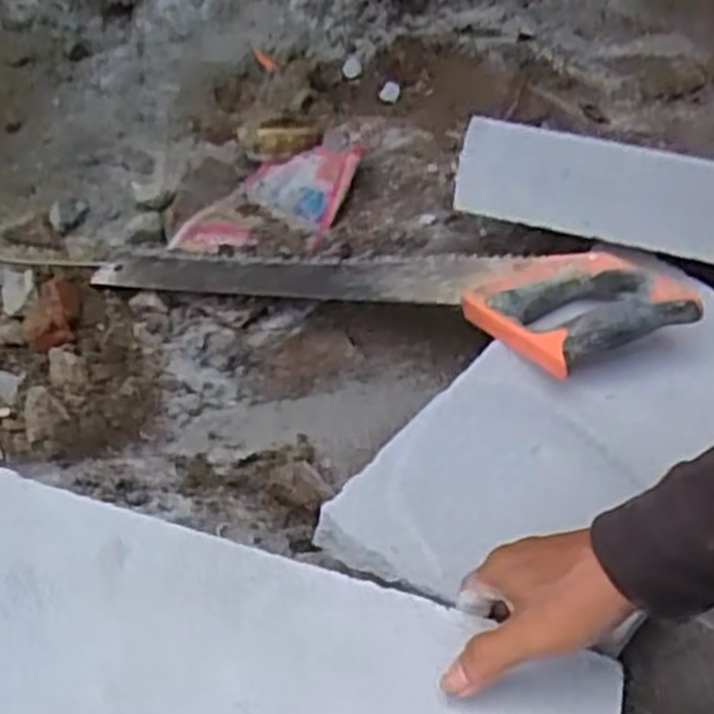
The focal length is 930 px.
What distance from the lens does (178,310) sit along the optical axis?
2.834 ft

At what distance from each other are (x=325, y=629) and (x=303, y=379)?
329 millimetres

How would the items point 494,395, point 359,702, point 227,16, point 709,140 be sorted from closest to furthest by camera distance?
point 359,702
point 494,395
point 709,140
point 227,16

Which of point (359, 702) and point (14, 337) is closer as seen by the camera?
point (359, 702)

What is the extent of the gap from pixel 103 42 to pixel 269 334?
60.6cm

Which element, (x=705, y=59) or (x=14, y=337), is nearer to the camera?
(x=14, y=337)

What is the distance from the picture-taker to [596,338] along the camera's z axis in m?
0.643

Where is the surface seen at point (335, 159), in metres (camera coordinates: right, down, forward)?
(-0.021, -0.203, 0.960)

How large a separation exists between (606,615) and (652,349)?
300 millimetres

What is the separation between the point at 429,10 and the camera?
114.0 cm

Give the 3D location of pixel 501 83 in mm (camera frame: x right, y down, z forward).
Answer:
(164, -309, 1054)

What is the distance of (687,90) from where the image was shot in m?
1.058

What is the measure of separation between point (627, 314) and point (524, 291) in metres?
0.085

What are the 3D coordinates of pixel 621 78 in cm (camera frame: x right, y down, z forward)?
(31.1, -32.8, 109.4)

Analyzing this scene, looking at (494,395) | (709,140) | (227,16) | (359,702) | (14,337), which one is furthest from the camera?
(227,16)

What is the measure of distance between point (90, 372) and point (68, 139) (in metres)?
0.381

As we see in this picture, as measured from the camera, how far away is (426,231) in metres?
0.896

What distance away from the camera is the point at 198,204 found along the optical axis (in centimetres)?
94.7

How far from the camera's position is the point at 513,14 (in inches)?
44.23

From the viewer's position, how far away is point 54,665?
0.470m

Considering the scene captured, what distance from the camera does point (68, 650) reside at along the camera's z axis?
1.567 ft

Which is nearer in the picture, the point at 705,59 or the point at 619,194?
the point at 619,194

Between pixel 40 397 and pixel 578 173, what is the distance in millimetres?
479
